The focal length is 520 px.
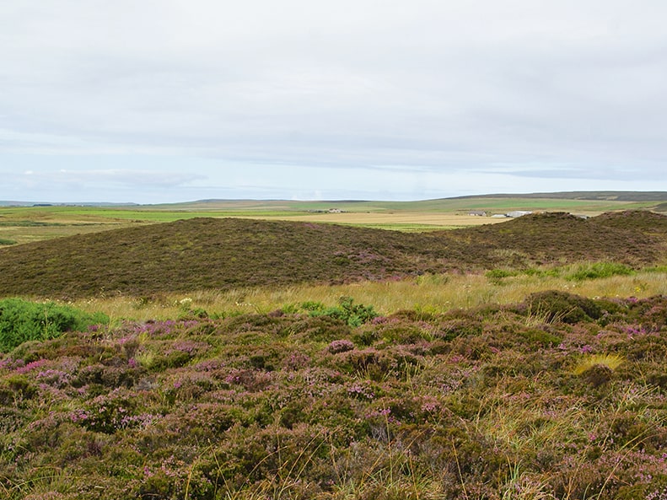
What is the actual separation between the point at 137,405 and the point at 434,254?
22.2 meters

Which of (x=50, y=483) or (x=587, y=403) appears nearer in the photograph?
(x=50, y=483)

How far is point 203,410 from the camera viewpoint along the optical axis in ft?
17.2

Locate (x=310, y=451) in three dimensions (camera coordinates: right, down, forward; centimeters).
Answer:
(-19, 174, 448)

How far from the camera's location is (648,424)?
485 centimetres

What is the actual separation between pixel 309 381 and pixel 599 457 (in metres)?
3.08

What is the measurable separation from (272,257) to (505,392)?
1782 cm

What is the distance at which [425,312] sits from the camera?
33.7ft

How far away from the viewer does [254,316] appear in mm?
9653

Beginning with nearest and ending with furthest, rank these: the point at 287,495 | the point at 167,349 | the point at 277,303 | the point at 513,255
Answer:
1. the point at 287,495
2. the point at 167,349
3. the point at 277,303
4. the point at 513,255

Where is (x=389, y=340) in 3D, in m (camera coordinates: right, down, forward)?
(0.87, 1.41, 8.10)

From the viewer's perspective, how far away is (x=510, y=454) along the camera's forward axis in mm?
4426

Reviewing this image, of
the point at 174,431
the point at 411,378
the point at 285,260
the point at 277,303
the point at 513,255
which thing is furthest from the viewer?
the point at 513,255

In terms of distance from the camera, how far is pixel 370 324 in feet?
30.6

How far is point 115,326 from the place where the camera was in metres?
9.53

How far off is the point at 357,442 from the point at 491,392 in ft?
6.48

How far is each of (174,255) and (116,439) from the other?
62.1 feet

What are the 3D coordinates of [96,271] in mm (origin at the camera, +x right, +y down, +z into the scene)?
(-9452, 883, 21016)

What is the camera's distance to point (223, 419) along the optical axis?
16.5 ft

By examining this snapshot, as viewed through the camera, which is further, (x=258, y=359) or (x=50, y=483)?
(x=258, y=359)

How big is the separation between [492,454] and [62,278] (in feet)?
65.2

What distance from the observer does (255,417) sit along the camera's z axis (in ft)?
16.9

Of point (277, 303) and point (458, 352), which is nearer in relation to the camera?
point (458, 352)
